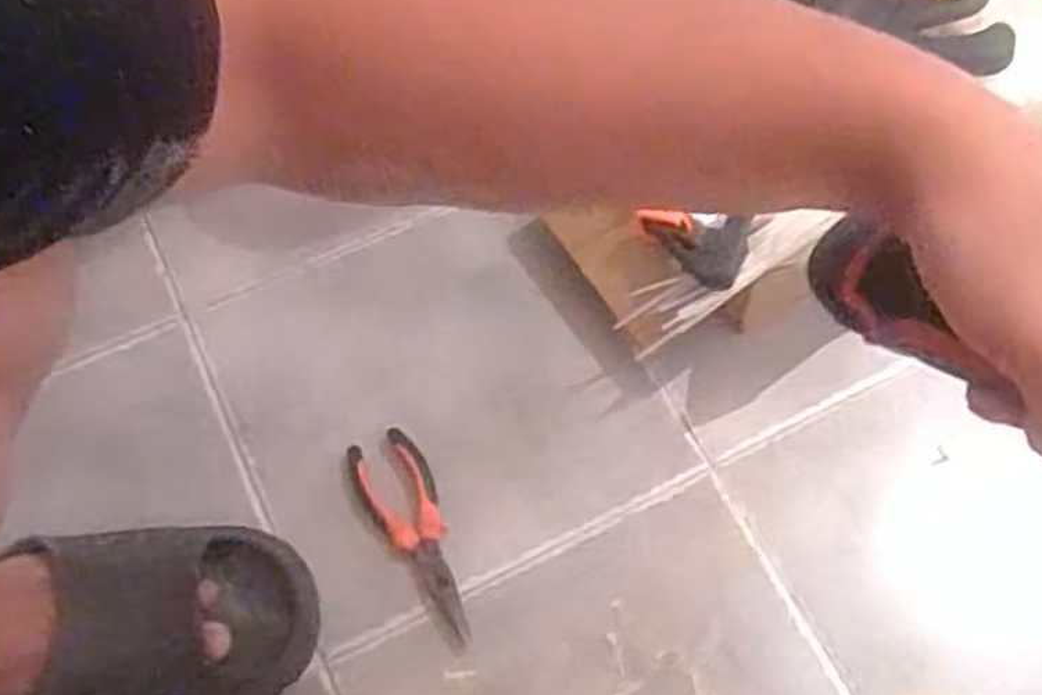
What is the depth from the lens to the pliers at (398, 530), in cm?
72.9
